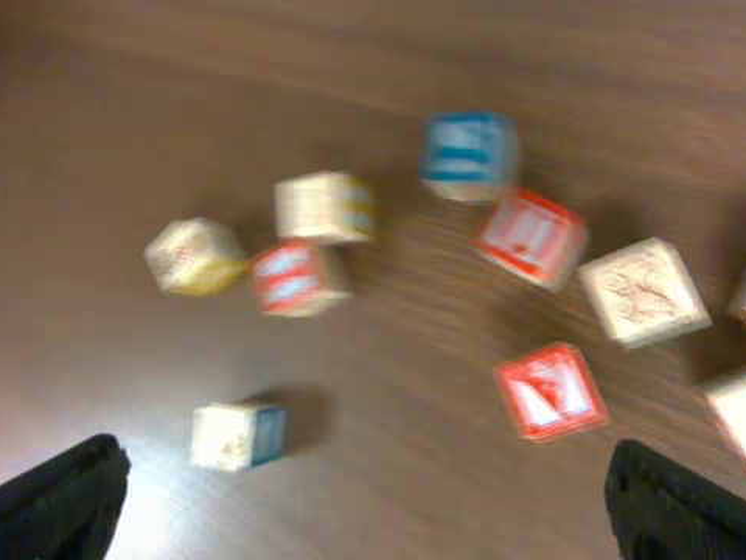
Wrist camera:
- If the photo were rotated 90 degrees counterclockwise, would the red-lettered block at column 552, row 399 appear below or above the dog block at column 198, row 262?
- above
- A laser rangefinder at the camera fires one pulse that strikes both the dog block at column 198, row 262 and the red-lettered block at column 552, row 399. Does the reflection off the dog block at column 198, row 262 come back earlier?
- no
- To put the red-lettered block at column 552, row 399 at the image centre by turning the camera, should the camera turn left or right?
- right
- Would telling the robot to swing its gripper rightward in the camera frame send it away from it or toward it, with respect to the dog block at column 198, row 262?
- away from it
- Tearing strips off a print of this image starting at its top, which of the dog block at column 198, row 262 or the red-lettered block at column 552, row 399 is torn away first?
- the dog block
